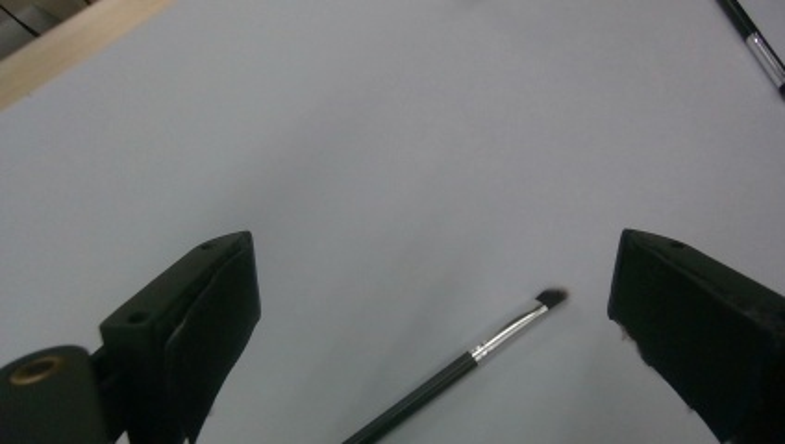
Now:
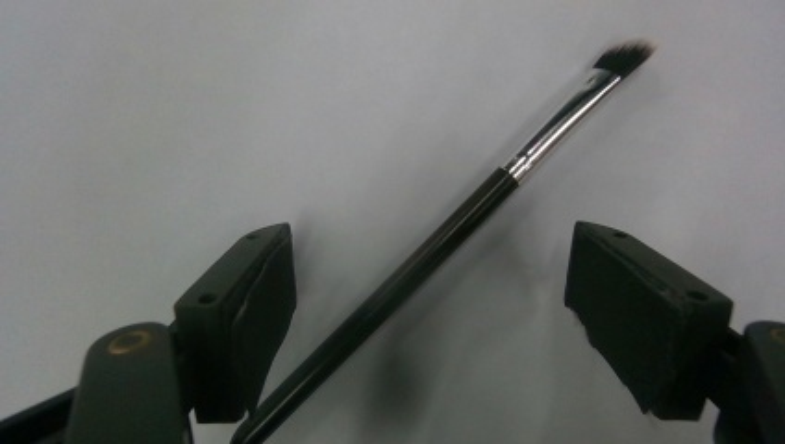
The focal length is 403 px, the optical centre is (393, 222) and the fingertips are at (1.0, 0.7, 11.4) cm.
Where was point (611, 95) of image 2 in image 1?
[544, 317]
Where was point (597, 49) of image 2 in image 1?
[539, 288]
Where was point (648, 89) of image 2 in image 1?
[574, 317]
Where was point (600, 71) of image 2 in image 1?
[537, 302]
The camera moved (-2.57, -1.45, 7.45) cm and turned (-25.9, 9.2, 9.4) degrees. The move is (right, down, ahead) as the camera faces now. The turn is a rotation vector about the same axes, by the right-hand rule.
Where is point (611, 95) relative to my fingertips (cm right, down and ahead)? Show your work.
In image 1: (544, 317)
Lens distortion: small
Without the rotation = (544, 317) rotated by (25.9, -9.2, -9.4) degrees = (472, 112)
Disparity in x = 472 - 611 = -139 px
Pixels from centre = 472 - 393 = 79 px
Depth = (focal length · move right - pixels from centre · move ahead) / disparity = (403 · (-2.57) - 79 · 7.45) / (-139) = (-1035.71 - 588.55) / (-139) = -1624.26 / (-139) = 11.7 cm
Right of the camera = (x - centre x) · depth / focal length = (611 - 393) · 11.7 / 403 = 6.3 cm
Down from the camera = (y - centre y) · depth / focal length = (95 - 222) · 11.7 / 403 = -3.7 cm
Offset = (right, down, depth) - fingertips = (6.3, -3.7, 11.7) - (1.0, 0.7, 11.4) = (5.3, -4.4, 0.3) cm
Between the fingers? no
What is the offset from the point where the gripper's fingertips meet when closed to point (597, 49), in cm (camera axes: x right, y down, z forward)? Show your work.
In image 1: (539, 288)
Lens distortion: small
Without the rotation = (539, 288) rotated by (25.9, -9.2, -9.4) degrees = (466, 84)
Disparity in x = 466 - 597 = -131 px
Pixels from centre = 466 - 393 = 73 px
Depth = (focal length · move right - pixels from centre · move ahead) / disparity = (403 · (-2.57) - 73 · 7.45) / (-131) = (-1035.71 - 543.85) / (-131) = -1579.56 / (-131) = 12.1 cm
Right of the camera = (x - centre x) · depth / focal length = (597 - 393) · 12.1 / 403 = 6.1 cm
Down from the camera = (y - centre y) · depth / focal length = (49 - 222) · 12.1 / 403 = -5.2 cm
Offset = (right, down, depth) - fingertips = (6.1, -5.2, 12.1) - (1.0, 0.7, 11.4) = (5.1, -5.9, 0.7) cm
Between the fingers? no
